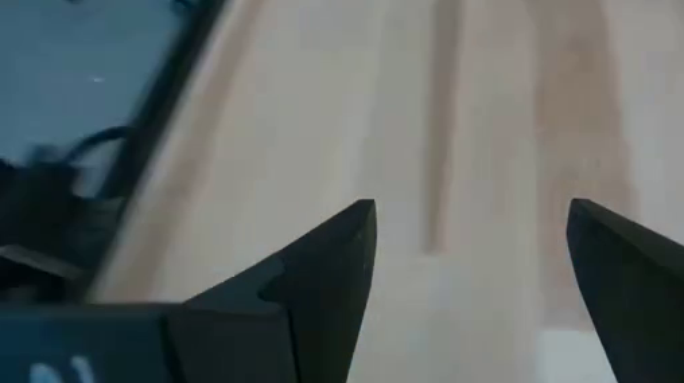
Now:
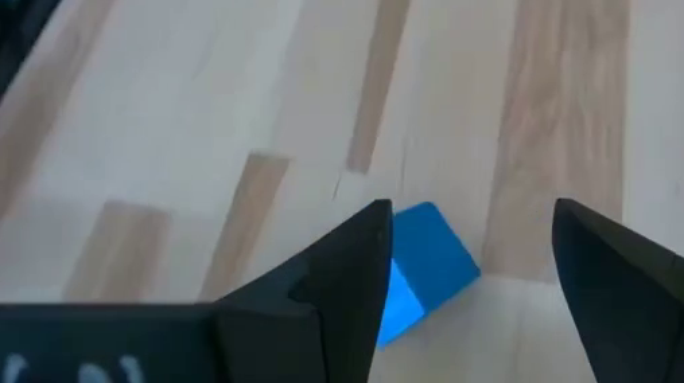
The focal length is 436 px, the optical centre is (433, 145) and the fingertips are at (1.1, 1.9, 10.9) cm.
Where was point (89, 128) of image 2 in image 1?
[208, 231]
